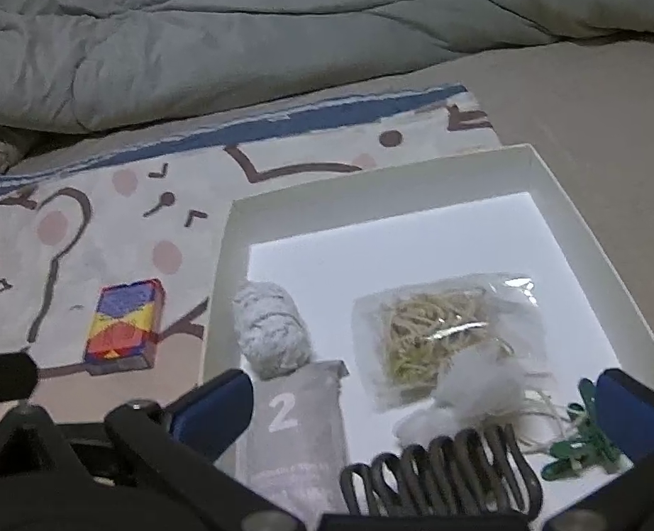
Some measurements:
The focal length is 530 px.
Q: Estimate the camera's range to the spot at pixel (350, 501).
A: Approx. 0.256 m.
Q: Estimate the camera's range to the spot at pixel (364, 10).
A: Approx. 0.690 m.
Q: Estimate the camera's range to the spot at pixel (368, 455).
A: Approx. 0.306 m.
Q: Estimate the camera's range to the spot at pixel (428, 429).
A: Approx. 0.275 m.
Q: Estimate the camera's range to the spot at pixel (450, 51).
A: Approx. 0.712 m.
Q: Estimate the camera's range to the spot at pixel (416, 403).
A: Approx. 0.326 m.
